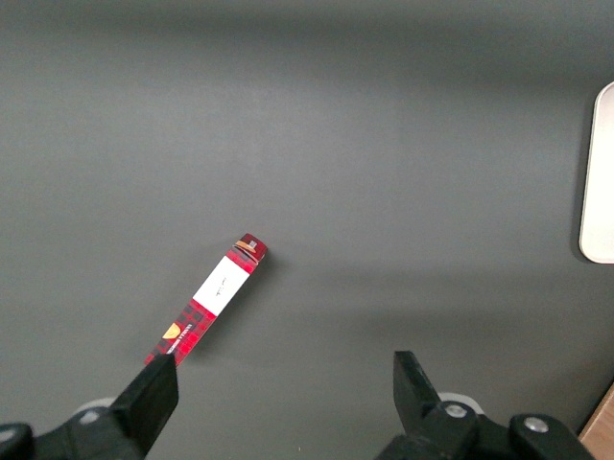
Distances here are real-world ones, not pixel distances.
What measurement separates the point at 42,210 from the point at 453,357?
2.174 ft

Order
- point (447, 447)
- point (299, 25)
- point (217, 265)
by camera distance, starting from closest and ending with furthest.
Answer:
point (447, 447), point (299, 25), point (217, 265)

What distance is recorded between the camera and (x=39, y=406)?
589 millimetres

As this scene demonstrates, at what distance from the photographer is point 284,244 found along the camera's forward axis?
0.554m

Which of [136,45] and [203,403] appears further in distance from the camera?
[203,403]

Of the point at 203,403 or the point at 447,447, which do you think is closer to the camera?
the point at 447,447

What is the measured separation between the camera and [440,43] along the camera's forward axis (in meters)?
0.516

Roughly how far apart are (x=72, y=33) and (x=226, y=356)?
20.29 inches

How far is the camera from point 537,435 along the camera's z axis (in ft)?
0.291

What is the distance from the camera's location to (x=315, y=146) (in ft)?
1.757

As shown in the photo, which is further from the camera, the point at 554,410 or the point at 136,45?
the point at 554,410

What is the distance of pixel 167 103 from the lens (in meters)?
0.528

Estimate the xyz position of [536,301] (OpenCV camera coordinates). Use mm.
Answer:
(349, 102, 568)

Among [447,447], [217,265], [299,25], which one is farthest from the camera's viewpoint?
[217,265]

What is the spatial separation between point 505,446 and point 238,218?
48.6 cm

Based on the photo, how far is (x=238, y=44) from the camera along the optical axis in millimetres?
517

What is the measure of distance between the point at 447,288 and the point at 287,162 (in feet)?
1.007

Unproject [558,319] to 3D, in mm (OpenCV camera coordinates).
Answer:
(386, 131, 573)

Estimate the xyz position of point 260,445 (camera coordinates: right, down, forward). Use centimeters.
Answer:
(-8.0, 34.4, 60.4)

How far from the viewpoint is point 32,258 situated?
554mm

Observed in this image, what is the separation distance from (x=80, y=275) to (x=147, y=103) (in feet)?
0.902

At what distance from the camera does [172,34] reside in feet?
1.692

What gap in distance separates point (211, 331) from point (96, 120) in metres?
0.362
